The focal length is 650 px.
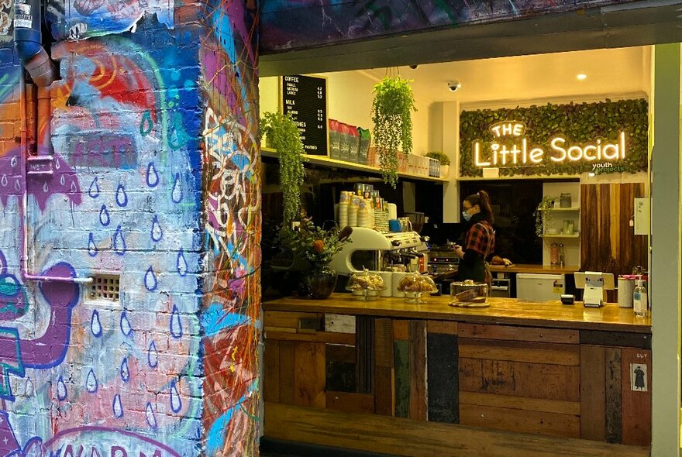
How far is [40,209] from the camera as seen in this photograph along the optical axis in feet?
9.37

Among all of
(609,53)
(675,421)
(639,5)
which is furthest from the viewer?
(609,53)

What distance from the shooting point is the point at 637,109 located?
8836 millimetres

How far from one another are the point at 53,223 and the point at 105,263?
1.09 feet

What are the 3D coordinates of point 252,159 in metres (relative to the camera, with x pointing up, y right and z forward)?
(0.31, -0.39, 2.88)

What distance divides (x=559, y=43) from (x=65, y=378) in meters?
2.54

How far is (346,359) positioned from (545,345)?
1.35 metres

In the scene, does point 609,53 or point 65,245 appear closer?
point 65,245

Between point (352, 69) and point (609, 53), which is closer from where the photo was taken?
point (352, 69)

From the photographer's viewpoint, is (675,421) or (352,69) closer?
(352,69)

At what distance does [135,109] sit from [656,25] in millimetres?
2070

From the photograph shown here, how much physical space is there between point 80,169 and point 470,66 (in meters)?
5.48

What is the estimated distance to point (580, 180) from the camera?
9.20 meters

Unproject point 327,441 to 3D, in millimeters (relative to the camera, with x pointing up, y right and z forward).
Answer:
(-1525, -97, 4660)

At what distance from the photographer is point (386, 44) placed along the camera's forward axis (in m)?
2.74

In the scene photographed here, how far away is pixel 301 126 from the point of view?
5508 mm

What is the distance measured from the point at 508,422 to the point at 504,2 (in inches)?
109

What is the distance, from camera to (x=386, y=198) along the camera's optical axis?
7.87m

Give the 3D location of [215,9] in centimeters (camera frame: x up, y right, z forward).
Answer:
(88, -51, 261)

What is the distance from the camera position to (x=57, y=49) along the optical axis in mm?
2826

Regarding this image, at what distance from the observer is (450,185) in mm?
9820

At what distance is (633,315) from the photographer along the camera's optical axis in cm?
422

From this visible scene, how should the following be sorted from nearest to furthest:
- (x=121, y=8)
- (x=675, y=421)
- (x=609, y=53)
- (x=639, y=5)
(x=639, y=5) → (x=121, y=8) → (x=675, y=421) → (x=609, y=53)
